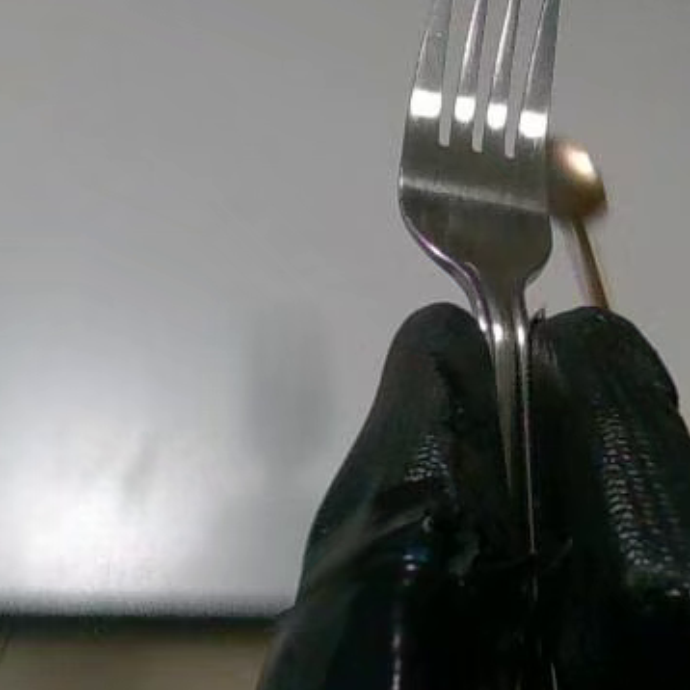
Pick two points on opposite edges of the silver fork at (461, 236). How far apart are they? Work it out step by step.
Real size ~ 2.0 cm
Edges: (412, 234), (549, 240)
Size in pixels = sqrt((549 - 412)**2 + (240 - 234)**2) = 137 px
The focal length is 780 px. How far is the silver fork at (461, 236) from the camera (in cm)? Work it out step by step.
Distance = focal length * real size / size in pixels = 780 * 2.0 / 137 = 11.4 cm
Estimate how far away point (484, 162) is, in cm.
12.5
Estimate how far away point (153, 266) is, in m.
0.30
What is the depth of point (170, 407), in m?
0.25
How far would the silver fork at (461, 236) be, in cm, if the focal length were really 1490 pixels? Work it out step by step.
Distance = focal length * real size / size in pixels = 1490 * 2.0 / 137 = 21.8 cm
